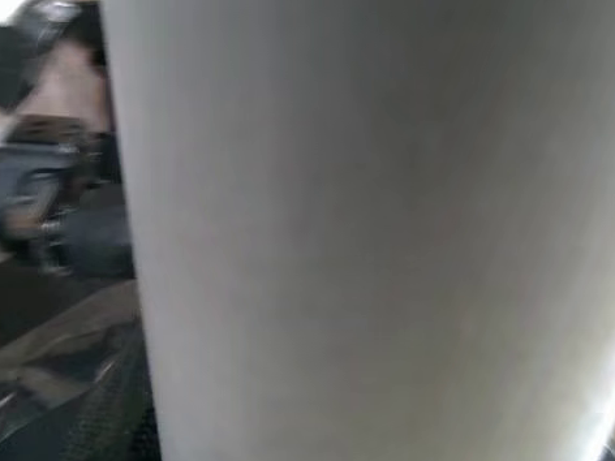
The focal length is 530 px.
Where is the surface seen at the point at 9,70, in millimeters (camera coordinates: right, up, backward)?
(-106, 57, -178)

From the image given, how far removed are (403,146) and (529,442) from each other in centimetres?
3.7

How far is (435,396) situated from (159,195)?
0.109 feet

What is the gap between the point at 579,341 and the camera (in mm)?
53

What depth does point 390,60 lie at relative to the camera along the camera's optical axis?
0.04m

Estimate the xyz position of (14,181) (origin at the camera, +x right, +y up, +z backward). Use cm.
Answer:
(-10.7, 1.8, -18.4)

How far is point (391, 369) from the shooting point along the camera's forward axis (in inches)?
1.98

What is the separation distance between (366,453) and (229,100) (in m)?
0.04

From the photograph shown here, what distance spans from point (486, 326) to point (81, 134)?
191 mm

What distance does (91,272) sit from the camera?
0.614ft

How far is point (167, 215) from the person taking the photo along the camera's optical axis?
0.05 meters

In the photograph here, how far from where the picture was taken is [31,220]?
0.601ft

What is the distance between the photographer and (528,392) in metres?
0.05

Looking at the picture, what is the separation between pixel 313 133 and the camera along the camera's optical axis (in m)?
0.04

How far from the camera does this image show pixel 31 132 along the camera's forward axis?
18.9cm

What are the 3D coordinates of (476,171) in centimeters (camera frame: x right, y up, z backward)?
(1.3, 0.5, -4.3)
